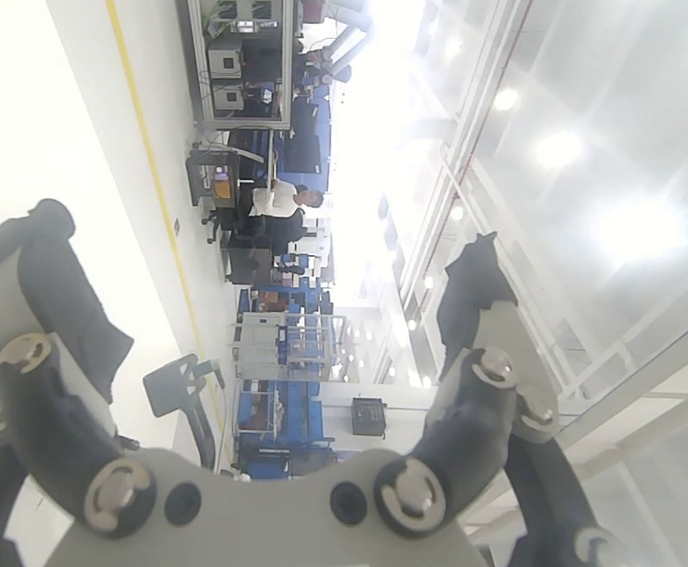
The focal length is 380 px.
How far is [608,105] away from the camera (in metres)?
3.978

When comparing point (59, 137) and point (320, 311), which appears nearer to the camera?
point (59, 137)

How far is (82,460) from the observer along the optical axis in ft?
0.230

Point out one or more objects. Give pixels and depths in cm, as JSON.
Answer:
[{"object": "grey equipment cabinet", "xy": [236, 37], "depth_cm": 275.4}]

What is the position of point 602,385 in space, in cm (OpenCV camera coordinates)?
(214.0, 81.2, 392.6)

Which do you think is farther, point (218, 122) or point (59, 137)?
point (218, 122)

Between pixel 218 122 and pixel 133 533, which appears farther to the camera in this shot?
pixel 218 122

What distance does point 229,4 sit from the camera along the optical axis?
8.399 feet

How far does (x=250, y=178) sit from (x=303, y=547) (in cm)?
401.0

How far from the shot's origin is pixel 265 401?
6.209 metres

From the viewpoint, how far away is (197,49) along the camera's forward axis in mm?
2624

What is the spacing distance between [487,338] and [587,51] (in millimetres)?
5276

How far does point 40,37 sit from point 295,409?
6169 millimetres

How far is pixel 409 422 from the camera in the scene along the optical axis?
5.946 meters

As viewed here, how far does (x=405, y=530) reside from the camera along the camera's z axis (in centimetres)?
7.2

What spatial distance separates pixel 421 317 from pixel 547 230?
9.434 ft

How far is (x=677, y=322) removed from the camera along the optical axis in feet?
10.063

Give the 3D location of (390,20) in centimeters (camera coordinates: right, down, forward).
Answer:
(77.1, -445.0, 613.7)
